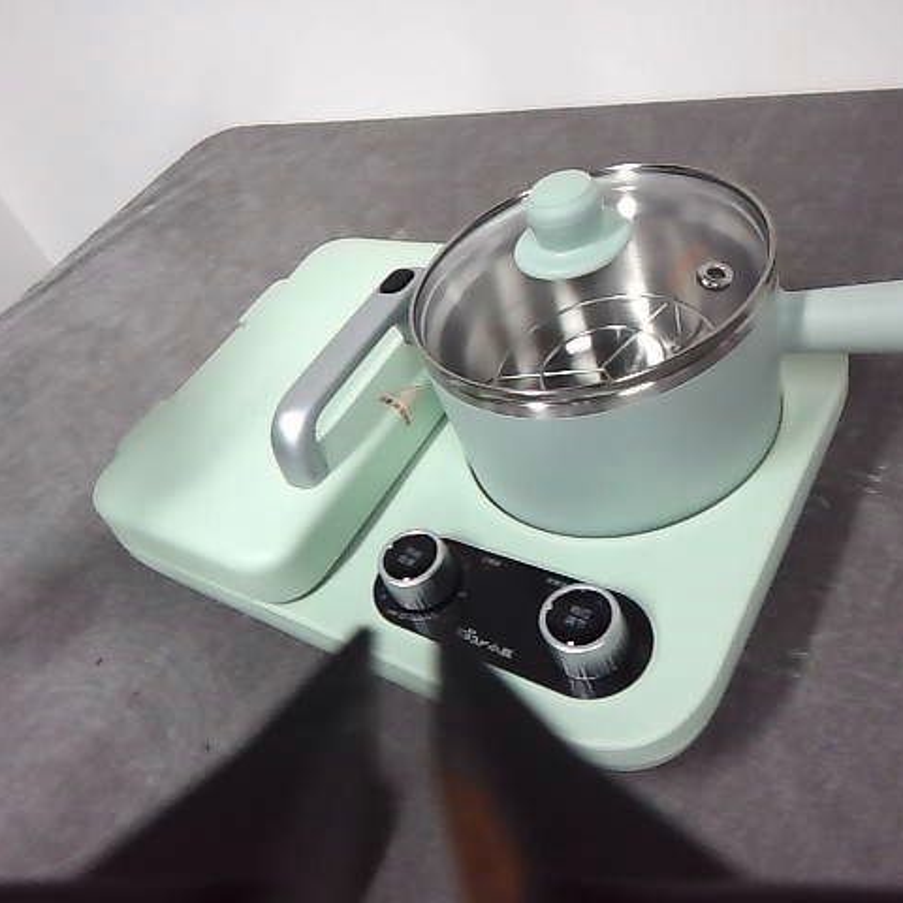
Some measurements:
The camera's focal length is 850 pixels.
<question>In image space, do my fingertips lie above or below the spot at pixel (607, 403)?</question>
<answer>In the image, the fingertips are below the spot at pixel (607, 403).</answer>
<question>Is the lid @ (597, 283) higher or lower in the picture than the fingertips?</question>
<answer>In the picture, the lid @ (597, 283) appears higher than the fingertips.</answer>
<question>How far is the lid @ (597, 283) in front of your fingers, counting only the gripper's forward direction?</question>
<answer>Looks like 25.1 cm.</answer>
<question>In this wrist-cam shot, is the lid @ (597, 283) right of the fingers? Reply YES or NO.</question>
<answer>YES.</answer>
